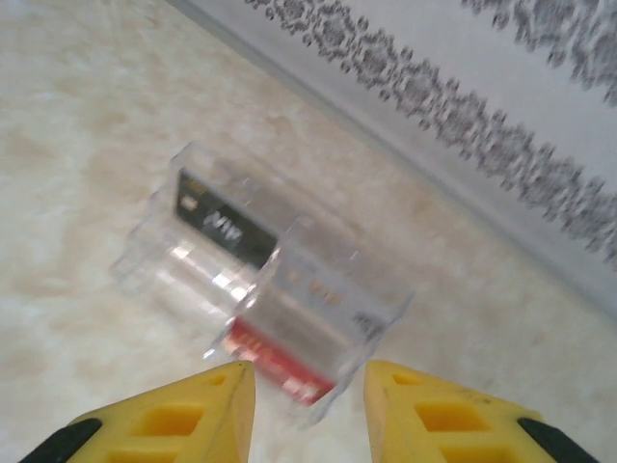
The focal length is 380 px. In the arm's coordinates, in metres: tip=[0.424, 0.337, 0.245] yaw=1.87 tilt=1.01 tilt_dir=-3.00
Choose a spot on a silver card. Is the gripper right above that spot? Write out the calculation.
Silver card: pixel (323, 289)
Where the gripper would land: (238, 434)
Error right in the image ≈ 0.047 m
Error up in the image ≈ 0.090 m
Image right, in the arm's axes = (cos(yaw), sin(yaw)) = (cos(1.87), sin(1.87)) = (-0.295, 0.956)
Image up, in the arm's axes = (-sin(yaw), cos(yaw)) = (-0.956, -0.295)
Move = error right · image right + error up · image up = 0.047 · (-0.295, 0.956) + 0.090 · (-0.956, -0.295) = (-0.100, 0.018) m
Target = tip + move = (0.424, 0.337) + (-0.100, 0.018) = (0.324, 0.355) m
Length of the move = √((-0.100)² + 0.018²) = 0.102 m
Lined up (within 0.02 m)? 0.102 ≥ 0.02, so no
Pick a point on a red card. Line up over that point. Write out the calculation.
Red card: pixel (275, 362)
Where the gripper would land: (238, 434)
Error right in the image ≈ 0.021 m
Error up in the image ≈ 0.047 m
Image right, in the arm's axes = (cos(yaw), sin(yaw)) = (cos(1.87), sin(1.87)) = (-0.295, 0.956)
Image up, in the arm's axes = (-sin(yaw), cos(yaw)) = (-0.956, -0.295)
Move = error right · image right + error up · image up = 0.021 · (-0.295, 0.956) + 0.047 · (-0.956, -0.295) = (-0.051, 0.006) m
Target = tip + move = (0.424, 0.337) + (-0.051, 0.006) = (0.373, 0.343) m
Length of the move = √((-0.051)² + 0.006²) = 0.051 m
Lined up to begin with (within 0.02 m)? 0.051 ≥ 0.02, so no
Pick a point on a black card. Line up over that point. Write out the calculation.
Black card: pixel (217, 227)
Where the gripper would land: (238, 434)
Error right in the image ≈ -0.033 m
Error up in the image ≈ 0.137 m
Image right, in the arm's axes = (cos(yaw), sin(yaw)) = (cos(1.87), sin(1.87)) = (-0.295, 0.956)
Image up, in the arm's axes = (-sin(yaw), cos(yaw)) = (-0.956, -0.295)
Move = error right · image right + error up · image up = -0.033 · (-0.295, 0.956) + 0.137 · (-0.956, -0.295) = (-0.121, -0.072) m
Target = tip + move = (0.424, 0.337) + (-0.121, -0.072) = (0.303, 0.265) m
Length of the move = √((-0.121)² + (-0.072)²) = 0.141 m
Lined up to begin with (within 0.02 m)? 0.141 ≥ 0.02, so no
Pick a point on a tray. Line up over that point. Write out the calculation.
Tray: pixel (260, 280)
Where the gripper would land: (238, 434)
Error right in the image ≈ 0.005 m
Error up in the image ≈ 0.106 m
Image right, in the arm's axes = (cos(yaw), sin(yaw)) = (cos(1.87), sin(1.87)) = (-0.295, 0.956)
Image up, in the arm's axes = (-sin(yaw), cos(yaw)) = (-0.956, -0.295)
Move = error right · image right + error up · image up = 0.005 · (-0.295, 0.956) + 0.106 · (-0.956, -0.295) = (-0.103, -0.026) m
Target = tip + move = (0.424, 0.337) + (-0.103, -0.026) = (0.321, 0.311) m
Length of the move = √((-0.103)² + (-0.026)²) = 0.106 m
Lined up to begin with (within 0.02 m)? 0.106 ≥ 0.02, so no
